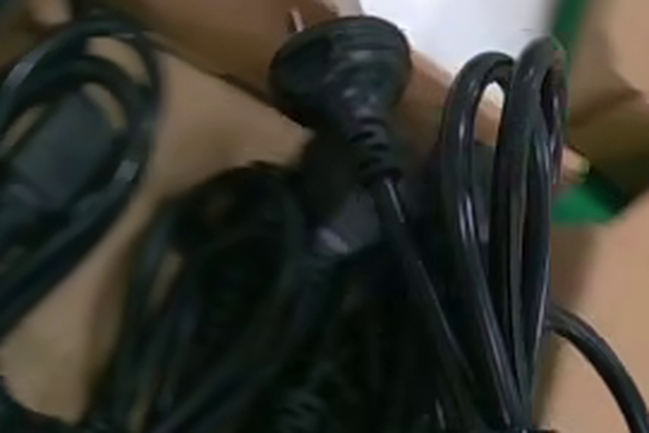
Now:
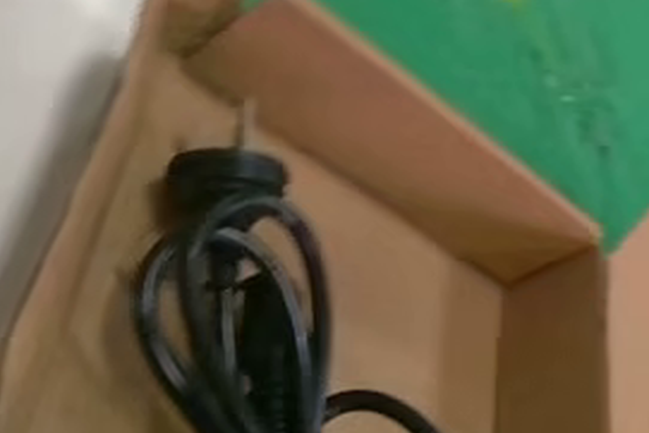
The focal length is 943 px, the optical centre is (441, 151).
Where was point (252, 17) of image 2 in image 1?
out of view
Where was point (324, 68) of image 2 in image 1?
out of view
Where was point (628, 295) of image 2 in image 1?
out of view
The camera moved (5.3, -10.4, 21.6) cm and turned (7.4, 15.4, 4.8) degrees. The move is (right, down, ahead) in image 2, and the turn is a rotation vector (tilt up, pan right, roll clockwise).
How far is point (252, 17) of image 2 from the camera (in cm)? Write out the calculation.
Same point in image 1: out of view, so can't triangulate
Depth by eye: about 30.0 cm
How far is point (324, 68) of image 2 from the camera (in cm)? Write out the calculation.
Same point in image 1: out of view, so can't triangulate
Depth by eye: about 31.6 cm
